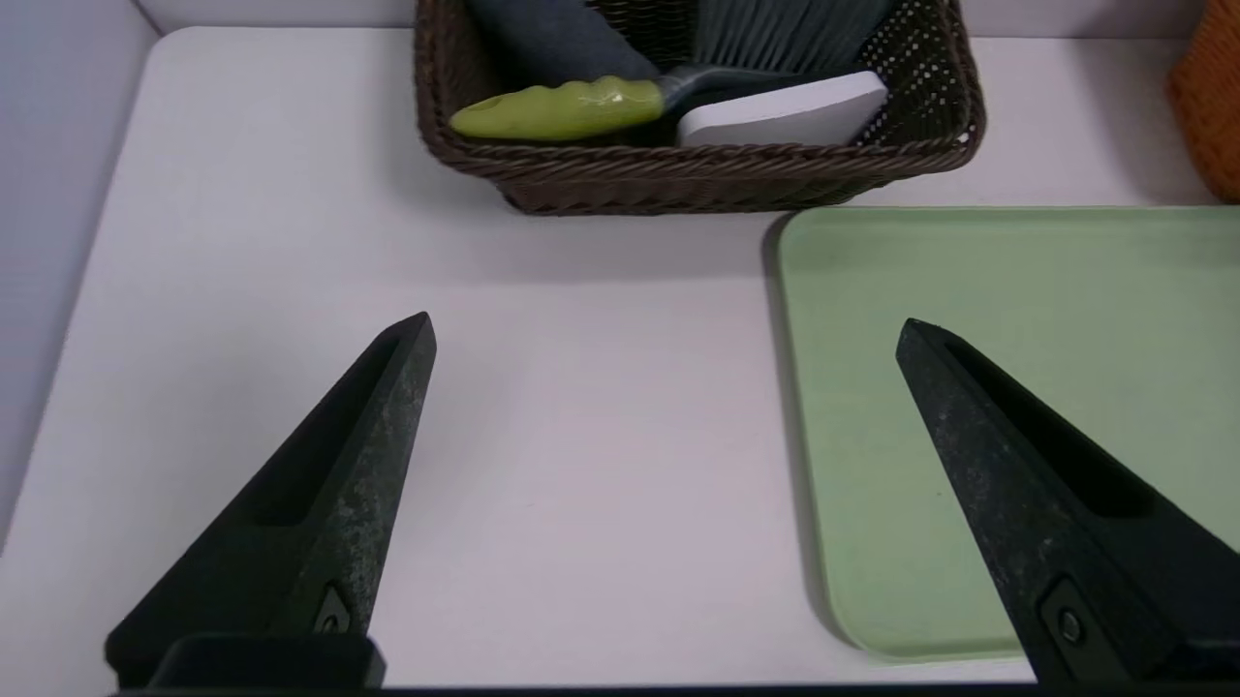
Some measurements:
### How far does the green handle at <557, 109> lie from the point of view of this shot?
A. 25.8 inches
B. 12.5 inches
B

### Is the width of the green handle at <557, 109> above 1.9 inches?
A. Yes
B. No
B

